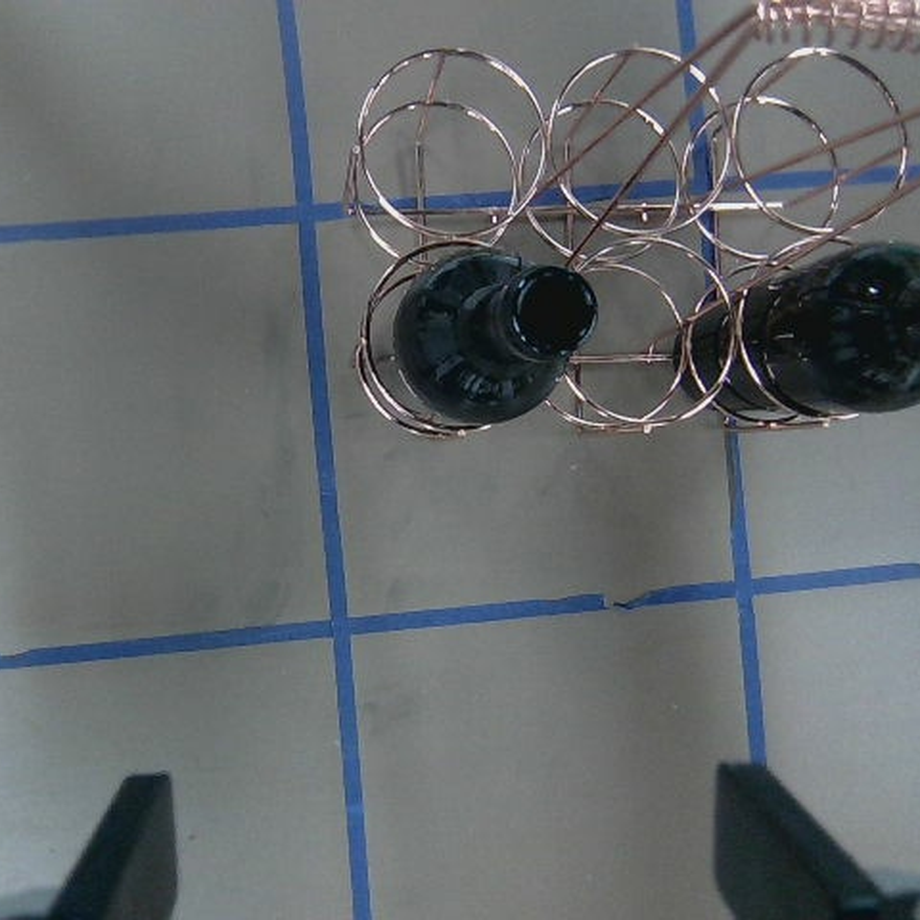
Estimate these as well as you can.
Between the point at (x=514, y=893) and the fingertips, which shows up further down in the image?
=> the point at (x=514, y=893)
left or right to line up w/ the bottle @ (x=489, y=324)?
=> right
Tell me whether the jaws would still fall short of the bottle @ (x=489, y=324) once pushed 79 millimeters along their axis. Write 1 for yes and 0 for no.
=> 1
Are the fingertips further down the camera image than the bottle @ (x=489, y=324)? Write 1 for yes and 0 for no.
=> 1
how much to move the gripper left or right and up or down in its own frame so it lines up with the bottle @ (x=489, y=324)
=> 25 millimeters right; 90 millimeters up
